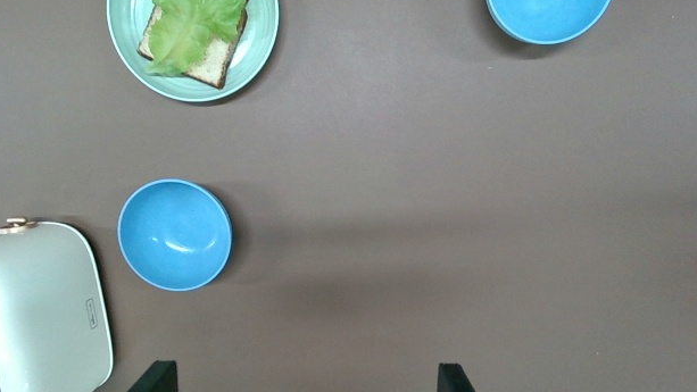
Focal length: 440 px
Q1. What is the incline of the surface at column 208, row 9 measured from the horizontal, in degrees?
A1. 3°.

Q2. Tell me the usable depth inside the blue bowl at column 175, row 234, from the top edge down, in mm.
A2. 41 millimeters.

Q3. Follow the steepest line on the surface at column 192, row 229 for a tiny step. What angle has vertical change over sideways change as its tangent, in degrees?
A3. 5°.

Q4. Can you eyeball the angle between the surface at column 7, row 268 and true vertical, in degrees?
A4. 1°.

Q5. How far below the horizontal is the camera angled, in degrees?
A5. 81°.

